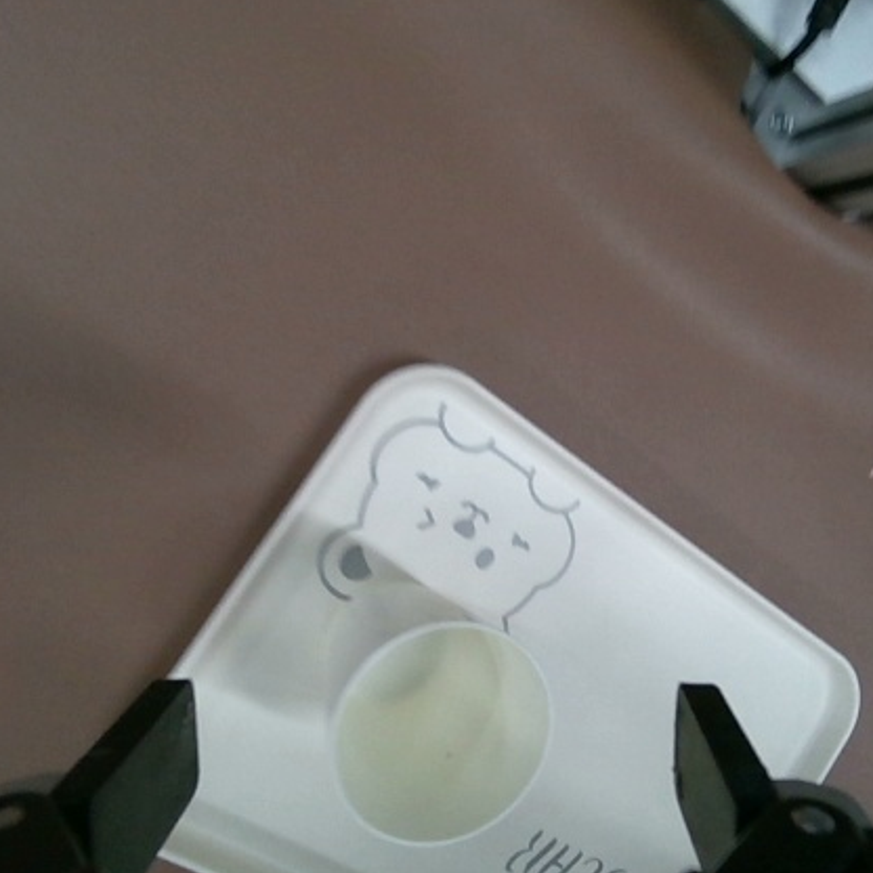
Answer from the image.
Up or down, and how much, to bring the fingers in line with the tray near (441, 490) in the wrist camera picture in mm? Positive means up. +18
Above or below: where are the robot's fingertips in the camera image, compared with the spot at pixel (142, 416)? below
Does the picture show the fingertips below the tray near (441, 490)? yes
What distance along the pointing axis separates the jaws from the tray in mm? 178
